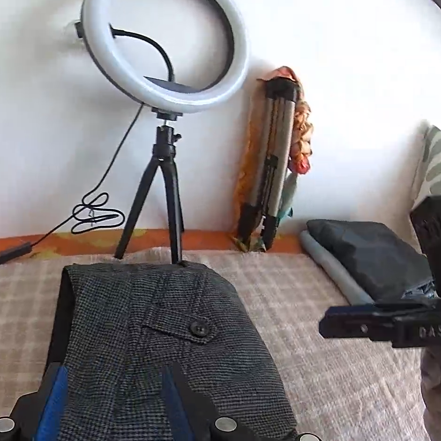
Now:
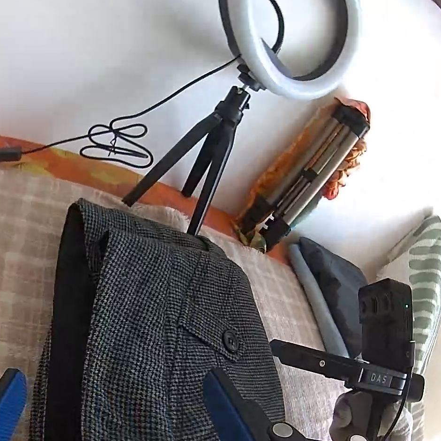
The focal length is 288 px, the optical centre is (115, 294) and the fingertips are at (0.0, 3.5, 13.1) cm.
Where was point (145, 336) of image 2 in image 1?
[110, 337]
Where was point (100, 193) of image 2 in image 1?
[96, 256]
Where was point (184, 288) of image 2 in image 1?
[148, 299]
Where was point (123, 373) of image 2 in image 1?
[91, 365]
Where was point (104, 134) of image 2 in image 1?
[82, 210]
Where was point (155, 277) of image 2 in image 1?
[118, 296]
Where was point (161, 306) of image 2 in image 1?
[125, 315]
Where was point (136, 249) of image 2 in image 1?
[101, 281]
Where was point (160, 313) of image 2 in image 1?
[124, 320]
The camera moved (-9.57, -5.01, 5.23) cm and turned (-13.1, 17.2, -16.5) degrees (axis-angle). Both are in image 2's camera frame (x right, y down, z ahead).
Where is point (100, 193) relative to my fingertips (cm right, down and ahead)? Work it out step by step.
In image 1: (96, 256)
Lens distortion: small
Without the rotation = (96, 256) rotated by (13.1, -17.2, 16.5) degrees = (25, 163)
Disparity in x = 25 - 100 = -75 px
Pixels from centre = 25 - 115 = -90 px
Depth = (focal length × move right - pixels from centre × move ahead) / disparity = (288 × (-9.57) - (-90) × 5.23) / (-75) = (-2756.16 - (-470.7)) / (-75) = -2285.46 / (-75) = 30.5 cm
Right of the camera ≈ -1.6 cm
Down from the camera ≈ -11.3 cm
Offset = (right, down, depth) - fingertips = (-1.6, -11.3, 30.5) - (0.0, 3.5, 13.1) = (-1.6, -14.8, 17.4) cm
Between the fingers? no
